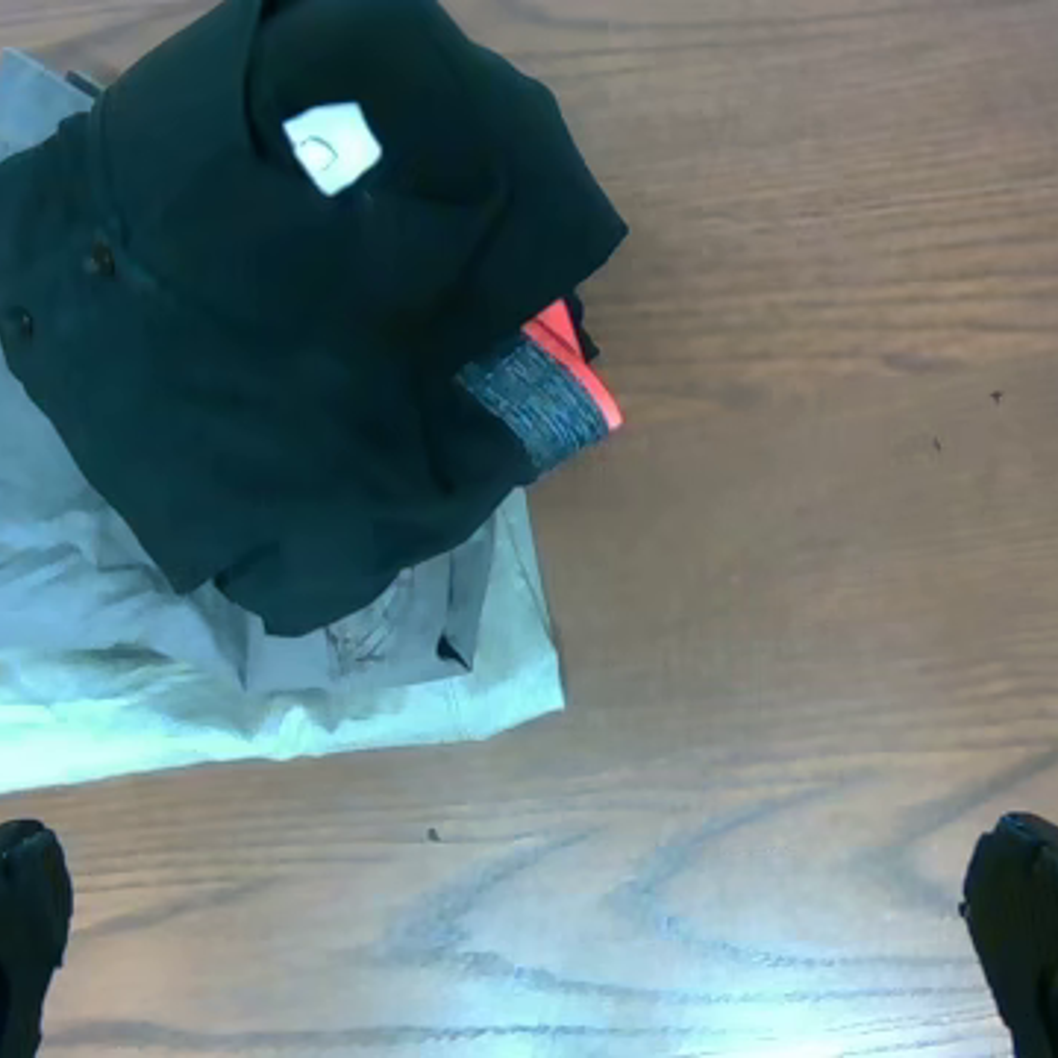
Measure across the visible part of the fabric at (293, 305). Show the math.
True size ≈ 23.2 cm
Edge pixels: (77, 465), (558, 111)
Size in the image = √((558 − 77)² + (465 − 111)²) = 597 px
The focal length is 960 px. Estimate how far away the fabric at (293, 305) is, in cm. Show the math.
Distance = focal length × true size / size in the image = 960 × 23.2 / 597 = 37.3 cm
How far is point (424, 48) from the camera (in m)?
0.349
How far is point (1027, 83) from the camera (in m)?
0.488
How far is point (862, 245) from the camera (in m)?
0.476
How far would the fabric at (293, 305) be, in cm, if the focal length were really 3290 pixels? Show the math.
Distance = focal length × true size / size in the image = 3290 × 23.2 / 597 = 127.9 cm
